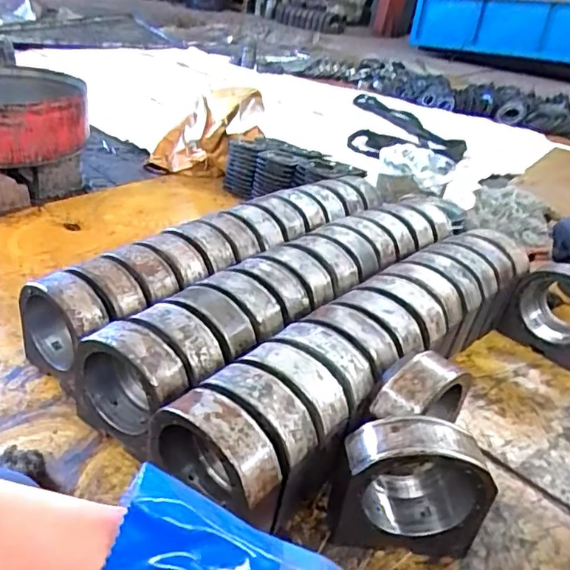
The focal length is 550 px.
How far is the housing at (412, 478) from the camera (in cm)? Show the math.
Edges: (331, 489), (497, 489)
Physical span ≈ 28.5 cm
Span in pixels = 497 − 331 = 166 px
Distance from the camera = focal length × physical span ÷ span in pixels = 550 × 28.5 ÷ 166 = 94.4 cm
